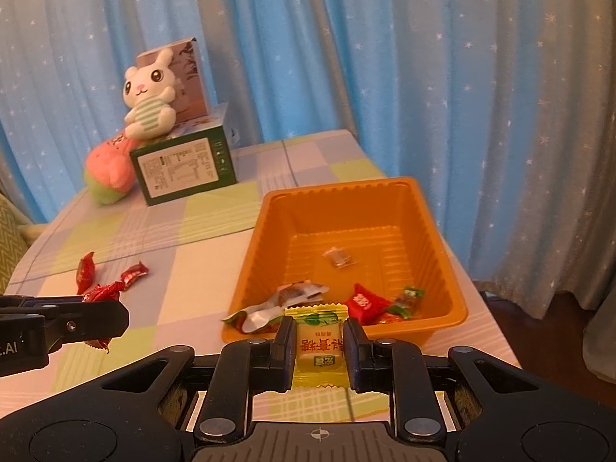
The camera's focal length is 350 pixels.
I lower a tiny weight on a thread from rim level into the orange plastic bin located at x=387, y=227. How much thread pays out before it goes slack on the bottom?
6.8 cm
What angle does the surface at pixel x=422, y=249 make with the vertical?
13 deg
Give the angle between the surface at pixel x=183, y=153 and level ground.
85 deg
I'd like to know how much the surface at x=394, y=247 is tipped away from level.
3 deg
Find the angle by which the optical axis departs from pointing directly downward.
56 deg
